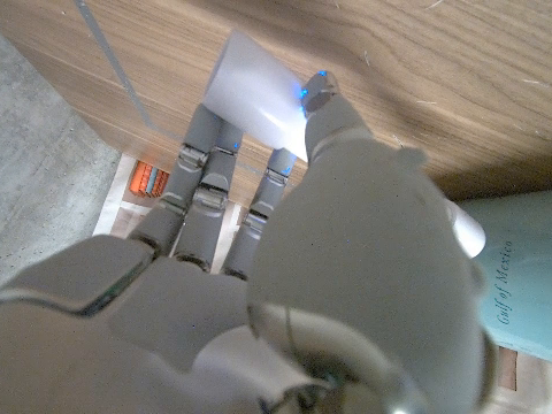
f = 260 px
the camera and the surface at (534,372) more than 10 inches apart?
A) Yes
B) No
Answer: A) Yes
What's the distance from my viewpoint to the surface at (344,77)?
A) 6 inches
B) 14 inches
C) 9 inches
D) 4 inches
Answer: C) 9 inches
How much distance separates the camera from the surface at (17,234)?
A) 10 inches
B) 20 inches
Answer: B) 20 inches
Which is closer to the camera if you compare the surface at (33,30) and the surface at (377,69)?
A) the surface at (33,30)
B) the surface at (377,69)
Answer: B) the surface at (377,69)
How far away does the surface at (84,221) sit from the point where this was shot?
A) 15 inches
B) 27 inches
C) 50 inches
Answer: B) 27 inches
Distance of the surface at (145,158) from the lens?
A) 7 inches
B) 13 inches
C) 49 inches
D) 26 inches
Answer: D) 26 inches
